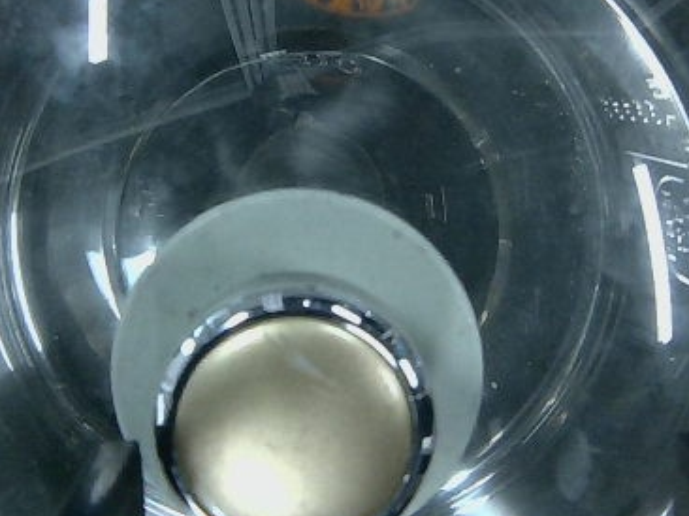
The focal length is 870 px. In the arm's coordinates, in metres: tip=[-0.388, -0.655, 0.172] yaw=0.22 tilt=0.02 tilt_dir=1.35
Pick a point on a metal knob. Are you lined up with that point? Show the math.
Metal knob: at (298, 424)
Spot straight below the gripper: (402, 460)
Offset right in the image ≈ -0.019 m
Offset up in the image ≈ 0.016 m
Image right, in the arm's axes = (cos(yaw), sin(yaw)) = (cos(0.22), sin(0.22)) = (0.976, 0.218)
Image up, in the arm's axes = (-sin(yaw), cos(yaw)) = (-0.218, 0.976)
Move = offset right × image right + offset up × image up = -0.019 × (0.976, 0.218) + 0.016 × (-0.218, 0.976) = (-0.022, 0.011) m
Goal = tip + move = (-0.388, -0.655) + (-0.022, 0.011) = (-0.410, -0.644) m
Length of the move = √((-0.022)² + 0.011²) = 0.025 m
Lined up (within 0.02 m)? 0.025 ≥ 0.02, so no
